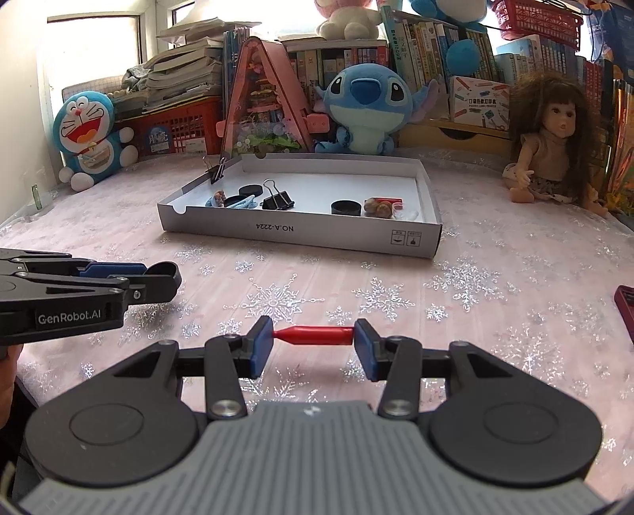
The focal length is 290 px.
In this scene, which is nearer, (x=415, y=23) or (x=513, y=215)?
(x=513, y=215)

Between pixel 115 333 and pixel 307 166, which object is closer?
pixel 115 333

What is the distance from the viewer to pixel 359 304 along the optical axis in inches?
8.39

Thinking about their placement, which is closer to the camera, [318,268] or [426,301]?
[426,301]

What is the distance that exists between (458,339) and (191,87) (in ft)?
2.171

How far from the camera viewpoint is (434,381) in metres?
0.147

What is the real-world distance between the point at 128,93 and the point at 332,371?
0.757 m

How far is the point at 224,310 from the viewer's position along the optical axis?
211 millimetres

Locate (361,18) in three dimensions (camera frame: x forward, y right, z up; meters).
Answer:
(0.478, 0.103, 0.499)

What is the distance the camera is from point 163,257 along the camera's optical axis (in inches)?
10.85

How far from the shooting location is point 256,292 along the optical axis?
0.746ft

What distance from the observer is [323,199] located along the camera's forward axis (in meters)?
0.371

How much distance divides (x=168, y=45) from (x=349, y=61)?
0.670m

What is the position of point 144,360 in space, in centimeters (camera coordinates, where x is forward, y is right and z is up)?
(7.4, -5.1, -3.3)

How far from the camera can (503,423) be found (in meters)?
0.044

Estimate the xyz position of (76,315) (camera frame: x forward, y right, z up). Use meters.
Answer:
(0.098, -0.105, -0.028)

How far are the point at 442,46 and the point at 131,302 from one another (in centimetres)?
66.0

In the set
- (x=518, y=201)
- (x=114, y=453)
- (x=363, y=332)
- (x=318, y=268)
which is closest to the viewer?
(x=114, y=453)

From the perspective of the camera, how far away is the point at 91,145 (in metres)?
0.528

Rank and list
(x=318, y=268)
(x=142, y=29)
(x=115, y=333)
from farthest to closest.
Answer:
(x=142, y=29), (x=318, y=268), (x=115, y=333)

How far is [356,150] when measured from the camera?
0.458 m

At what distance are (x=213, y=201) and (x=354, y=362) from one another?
0.272m

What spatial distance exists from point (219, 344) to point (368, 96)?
431 millimetres
